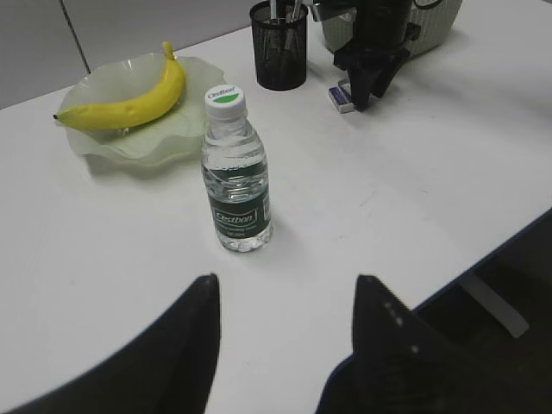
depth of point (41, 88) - 25in
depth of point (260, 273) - 16in
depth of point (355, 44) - 21in
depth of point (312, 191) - 19in
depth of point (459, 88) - 24in
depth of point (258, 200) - 15in
